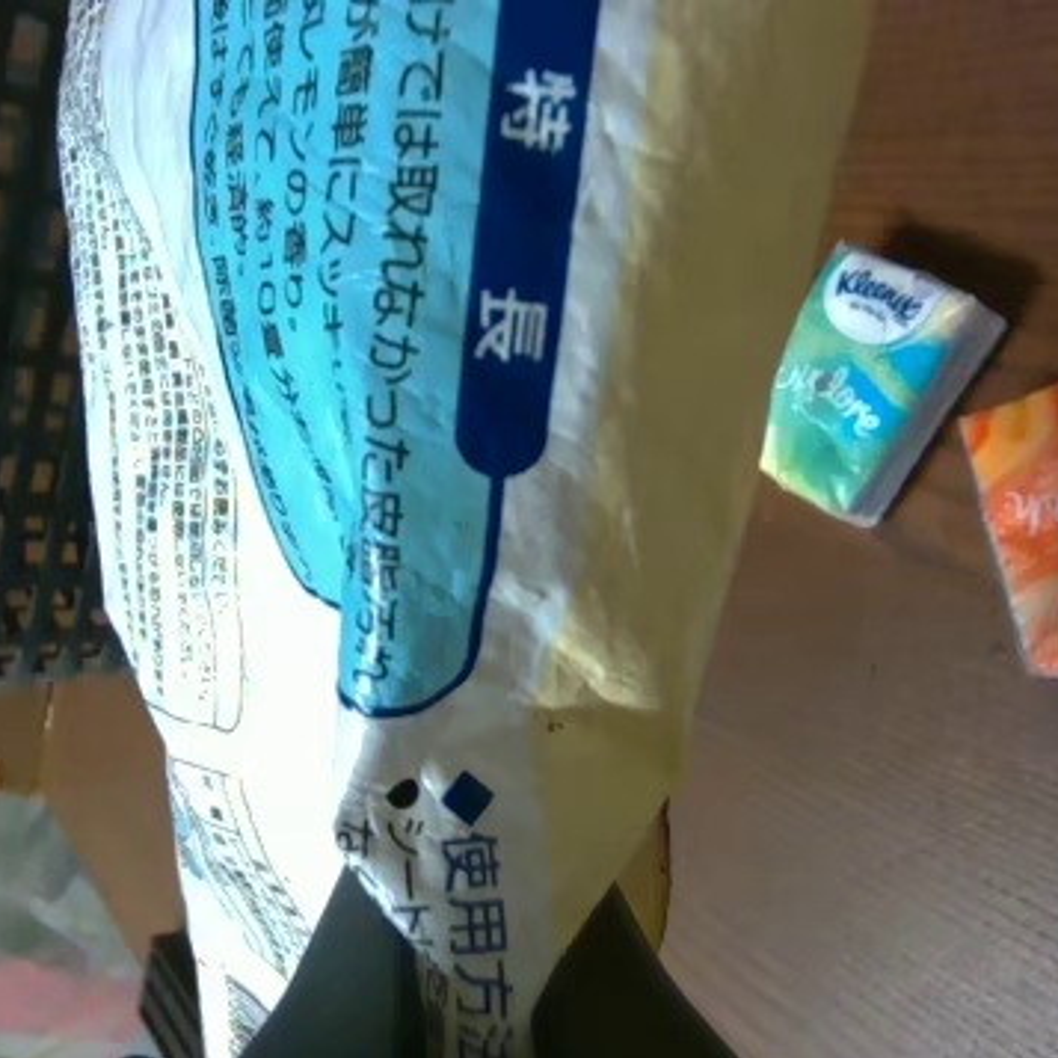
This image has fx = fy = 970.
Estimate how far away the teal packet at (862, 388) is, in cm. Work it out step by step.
Physical span ~ 7.2 cm
Edge pixels: (801, 494), (927, 276)
Span in pixels = sqrt((927 - 801)**2 + (494 - 276)**2) = 252 px
Depth = focal length * physical span / span in pixels = 970 * 7.2 / 252 = 27.7 cm
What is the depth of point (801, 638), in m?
0.32
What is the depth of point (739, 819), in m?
0.33
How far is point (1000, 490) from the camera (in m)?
0.25
